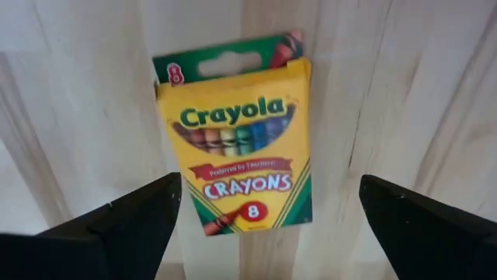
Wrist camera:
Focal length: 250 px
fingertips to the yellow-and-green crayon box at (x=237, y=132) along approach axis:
0.025 m
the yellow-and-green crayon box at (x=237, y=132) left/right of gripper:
left
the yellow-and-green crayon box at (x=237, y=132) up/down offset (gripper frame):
0.015 m up
